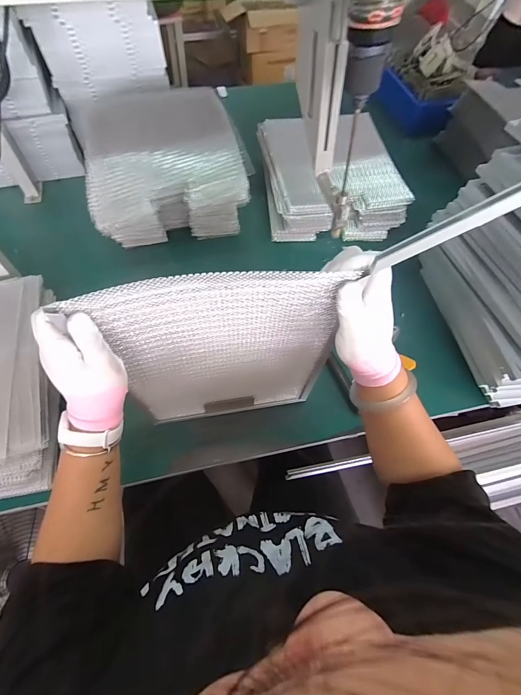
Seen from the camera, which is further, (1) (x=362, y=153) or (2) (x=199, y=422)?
(1) (x=362, y=153)

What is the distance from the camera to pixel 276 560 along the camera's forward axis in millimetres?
313

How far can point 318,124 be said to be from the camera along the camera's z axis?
0.331m

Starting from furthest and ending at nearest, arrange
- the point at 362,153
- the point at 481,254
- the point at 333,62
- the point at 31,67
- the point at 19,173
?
the point at 362,153 > the point at 19,173 > the point at 31,67 > the point at 481,254 > the point at 333,62

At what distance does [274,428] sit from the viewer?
22.87 inches

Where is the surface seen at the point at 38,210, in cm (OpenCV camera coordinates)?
(-57.4, -34.8, 81.5)

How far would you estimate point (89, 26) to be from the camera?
2.269 ft

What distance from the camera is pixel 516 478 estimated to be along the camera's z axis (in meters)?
0.799

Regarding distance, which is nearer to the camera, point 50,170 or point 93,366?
point 93,366

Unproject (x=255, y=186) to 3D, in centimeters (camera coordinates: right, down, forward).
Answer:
(-1.7, -40.6, 84.2)

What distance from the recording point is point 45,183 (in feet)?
2.704

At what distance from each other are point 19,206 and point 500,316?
104.8 centimetres

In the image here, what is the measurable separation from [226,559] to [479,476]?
840 mm

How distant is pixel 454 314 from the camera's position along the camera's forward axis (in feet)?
2.099

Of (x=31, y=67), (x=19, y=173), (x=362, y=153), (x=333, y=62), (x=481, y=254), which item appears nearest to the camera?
(x=333, y=62)

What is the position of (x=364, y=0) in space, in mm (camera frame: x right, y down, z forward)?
(67, -226, 228)

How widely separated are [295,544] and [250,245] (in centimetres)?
64.1

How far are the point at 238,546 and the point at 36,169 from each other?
3.192 ft

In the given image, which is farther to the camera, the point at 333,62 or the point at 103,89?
the point at 103,89

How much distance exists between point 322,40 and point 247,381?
1.221 feet

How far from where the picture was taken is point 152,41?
73.4 cm

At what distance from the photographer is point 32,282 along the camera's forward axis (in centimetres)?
57.4

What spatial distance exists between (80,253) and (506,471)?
1.278 metres
